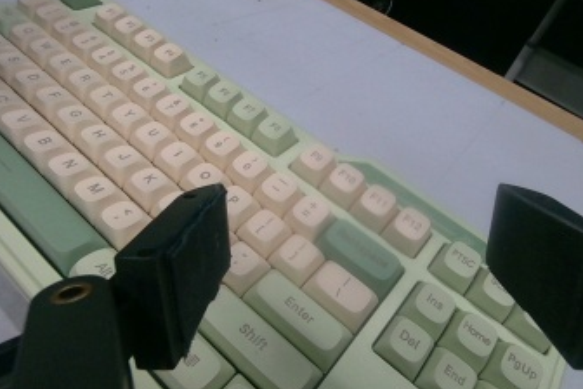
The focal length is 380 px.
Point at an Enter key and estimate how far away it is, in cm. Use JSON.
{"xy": [304, 306], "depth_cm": 14.1}
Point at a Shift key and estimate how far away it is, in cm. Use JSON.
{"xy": [252, 332], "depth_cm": 13.1}
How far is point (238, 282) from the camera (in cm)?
14.4
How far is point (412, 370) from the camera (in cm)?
13.7
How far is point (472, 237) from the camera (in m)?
0.185
